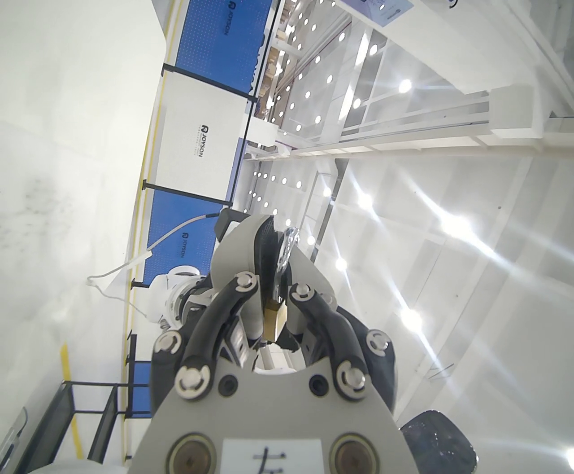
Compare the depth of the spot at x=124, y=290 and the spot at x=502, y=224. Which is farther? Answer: the spot at x=502, y=224
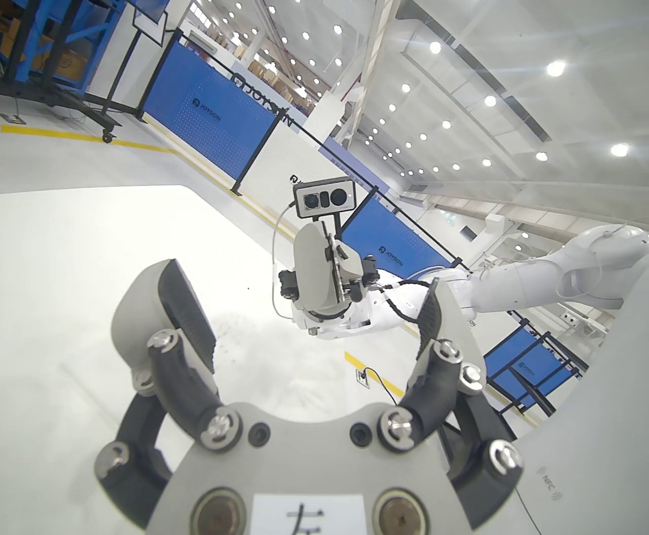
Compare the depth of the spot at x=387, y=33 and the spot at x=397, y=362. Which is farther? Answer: the spot at x=387, y=33
